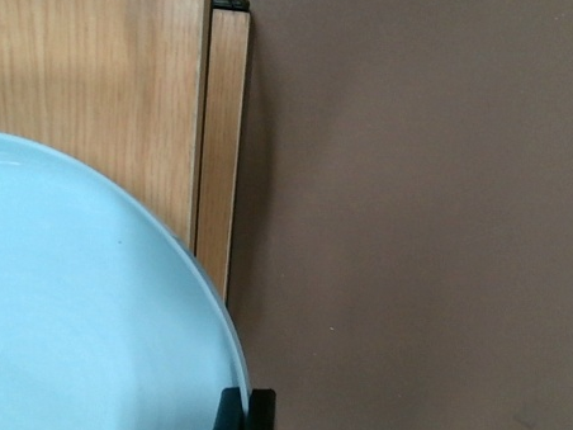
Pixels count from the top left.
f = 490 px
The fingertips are 19.8 cm off the floor.
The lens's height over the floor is 33.5 cm.
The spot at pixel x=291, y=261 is 0.0 cm above the floor.
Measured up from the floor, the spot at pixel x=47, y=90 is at 16.4 cm.
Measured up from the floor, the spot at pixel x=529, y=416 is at 0.0 cm.
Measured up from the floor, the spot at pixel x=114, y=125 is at 16.3 cm.
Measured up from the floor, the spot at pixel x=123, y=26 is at 16.3 cm.
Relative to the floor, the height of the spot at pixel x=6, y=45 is 16.4 cm.
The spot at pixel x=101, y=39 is 16.3 cm above the floor.
